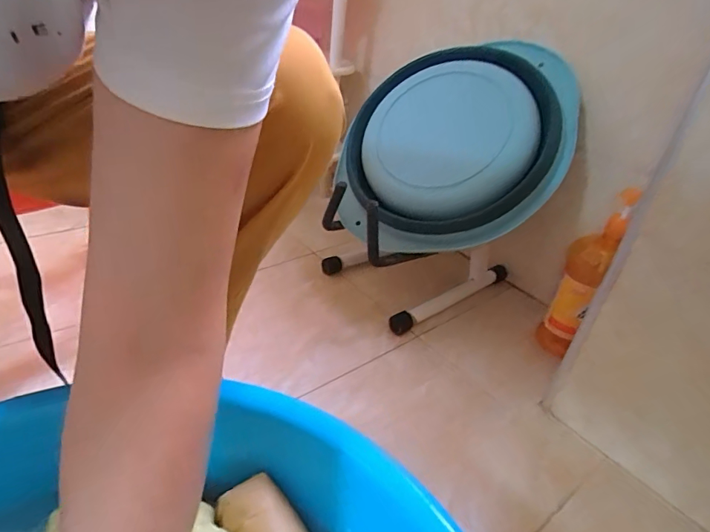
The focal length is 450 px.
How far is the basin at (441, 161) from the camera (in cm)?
71.3
